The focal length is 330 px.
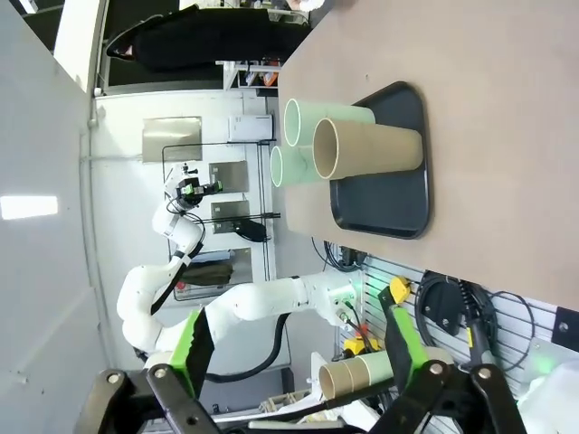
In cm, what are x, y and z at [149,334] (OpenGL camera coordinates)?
(-41.7, -31.3, -85.2)

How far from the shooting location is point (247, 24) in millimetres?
2046

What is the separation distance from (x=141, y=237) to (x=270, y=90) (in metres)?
2.45

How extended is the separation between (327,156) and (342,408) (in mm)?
927

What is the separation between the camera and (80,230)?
332.6 cm

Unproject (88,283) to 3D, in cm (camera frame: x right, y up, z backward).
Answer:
(-246.0, -69.2, -335.9)

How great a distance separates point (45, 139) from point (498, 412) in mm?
3414

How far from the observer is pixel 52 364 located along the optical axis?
210.0cm

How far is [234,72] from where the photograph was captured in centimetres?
313.3

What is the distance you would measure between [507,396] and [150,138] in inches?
176.47

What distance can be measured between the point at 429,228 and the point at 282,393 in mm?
5103

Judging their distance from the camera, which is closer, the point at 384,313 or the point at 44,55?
the point at 384,313

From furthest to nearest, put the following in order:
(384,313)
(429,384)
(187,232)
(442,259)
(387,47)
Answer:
(187,232), (384,313), (387,47), (442,259), (429,384)

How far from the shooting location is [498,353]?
500 mm

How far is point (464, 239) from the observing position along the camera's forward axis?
1.369 feet

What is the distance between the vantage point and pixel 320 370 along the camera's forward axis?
69.9cm

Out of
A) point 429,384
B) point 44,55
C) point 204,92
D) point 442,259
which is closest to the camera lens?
point 429,384

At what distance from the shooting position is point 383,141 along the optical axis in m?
0.44

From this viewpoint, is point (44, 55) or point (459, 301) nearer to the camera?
point (459, 301)

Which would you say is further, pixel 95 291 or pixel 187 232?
pixel 95 291

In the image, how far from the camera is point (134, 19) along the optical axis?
12.298ft

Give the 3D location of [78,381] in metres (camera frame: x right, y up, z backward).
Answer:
(-2.157, -1.555, -2.522)

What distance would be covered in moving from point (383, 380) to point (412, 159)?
501 mm
